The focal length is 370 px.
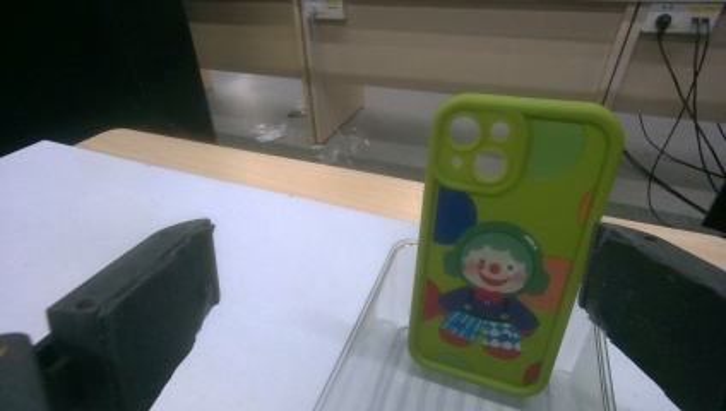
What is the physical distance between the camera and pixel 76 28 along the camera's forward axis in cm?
112.9

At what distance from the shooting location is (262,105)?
2.359 meters

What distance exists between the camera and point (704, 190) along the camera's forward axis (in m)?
1.384

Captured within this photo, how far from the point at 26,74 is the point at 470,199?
1365 mm

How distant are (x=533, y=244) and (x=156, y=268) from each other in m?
0.154

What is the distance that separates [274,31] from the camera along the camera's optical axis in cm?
163.1

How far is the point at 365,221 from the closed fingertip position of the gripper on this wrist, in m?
0.227

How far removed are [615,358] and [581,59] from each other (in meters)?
1.373

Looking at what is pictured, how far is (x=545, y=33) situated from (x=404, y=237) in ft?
4.254

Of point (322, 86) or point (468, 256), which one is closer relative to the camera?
point (468, 256)

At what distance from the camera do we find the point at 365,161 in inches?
68.18

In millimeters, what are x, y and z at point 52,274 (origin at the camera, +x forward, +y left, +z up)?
(300, 252, -56)

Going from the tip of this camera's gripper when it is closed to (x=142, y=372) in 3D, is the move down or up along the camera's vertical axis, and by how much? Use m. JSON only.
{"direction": "down", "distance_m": 0.021}

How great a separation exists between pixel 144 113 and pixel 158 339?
5.319ft

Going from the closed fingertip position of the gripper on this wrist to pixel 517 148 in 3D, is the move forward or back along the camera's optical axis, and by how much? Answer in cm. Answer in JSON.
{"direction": "forward", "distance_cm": 4.3}

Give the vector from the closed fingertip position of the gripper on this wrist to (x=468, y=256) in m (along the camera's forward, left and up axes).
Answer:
(0.070, -0.043, -0.018)

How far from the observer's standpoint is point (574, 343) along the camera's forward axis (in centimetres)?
19.3

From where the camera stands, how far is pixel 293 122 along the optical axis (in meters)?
2.113

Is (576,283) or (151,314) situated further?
(576,283)

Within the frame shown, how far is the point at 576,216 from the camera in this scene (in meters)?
0.158

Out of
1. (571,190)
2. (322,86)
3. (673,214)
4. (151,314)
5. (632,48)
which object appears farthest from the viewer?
(322,86)

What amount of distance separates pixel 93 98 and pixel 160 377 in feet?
4.887

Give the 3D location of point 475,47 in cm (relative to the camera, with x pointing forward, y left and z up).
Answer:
(139.7, -42.2, 59.8)

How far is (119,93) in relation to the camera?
130.8 centimetres

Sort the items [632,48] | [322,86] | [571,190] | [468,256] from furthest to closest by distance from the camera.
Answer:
[322,86]
[632,48]
[468,256]
[571,190]

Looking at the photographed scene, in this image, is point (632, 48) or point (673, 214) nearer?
point (632, 48)

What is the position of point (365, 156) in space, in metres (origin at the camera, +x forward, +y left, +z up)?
(1.771, -0.012, 0.232)
